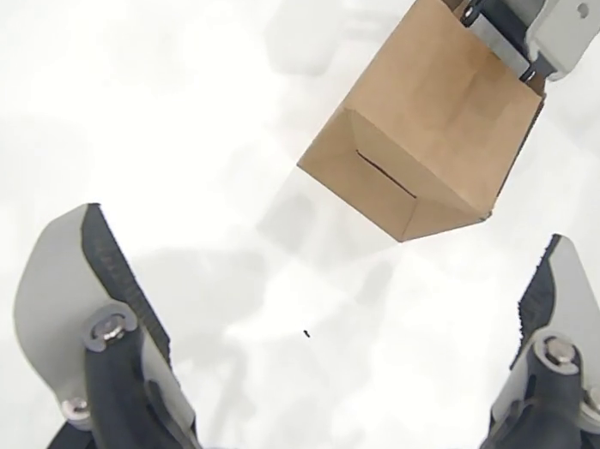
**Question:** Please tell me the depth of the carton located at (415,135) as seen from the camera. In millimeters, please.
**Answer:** 177 mm

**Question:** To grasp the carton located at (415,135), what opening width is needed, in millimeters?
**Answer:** 80 mm

